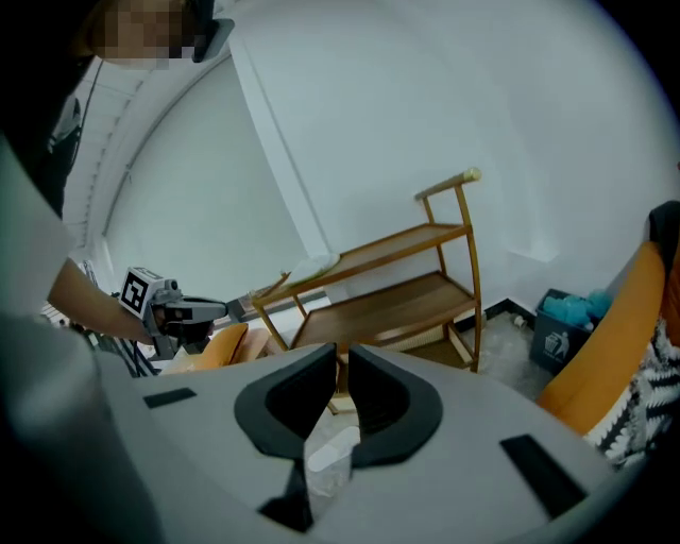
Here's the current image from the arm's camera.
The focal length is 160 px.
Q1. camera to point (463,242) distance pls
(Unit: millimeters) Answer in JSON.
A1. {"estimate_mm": 644}

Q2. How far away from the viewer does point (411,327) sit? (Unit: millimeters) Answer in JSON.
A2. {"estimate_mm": 416}

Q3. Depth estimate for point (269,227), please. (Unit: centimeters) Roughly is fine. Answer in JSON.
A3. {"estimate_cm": 86}

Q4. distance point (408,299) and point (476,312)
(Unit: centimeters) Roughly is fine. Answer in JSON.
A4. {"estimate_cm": 23}

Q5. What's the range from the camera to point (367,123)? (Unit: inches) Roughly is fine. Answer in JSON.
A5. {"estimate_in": 21}

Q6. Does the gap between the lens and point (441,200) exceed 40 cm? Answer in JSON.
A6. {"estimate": true}

